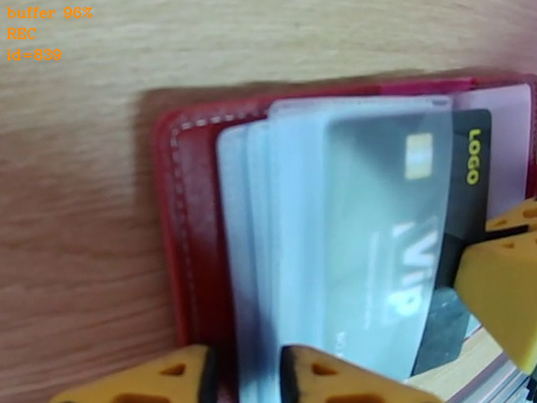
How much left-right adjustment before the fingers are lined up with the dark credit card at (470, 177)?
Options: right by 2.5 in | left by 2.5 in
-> right by 2.5 in
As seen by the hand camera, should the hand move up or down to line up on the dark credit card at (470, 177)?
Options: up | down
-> up
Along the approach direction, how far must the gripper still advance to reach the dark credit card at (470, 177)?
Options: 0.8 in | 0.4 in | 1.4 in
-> 1.4 in
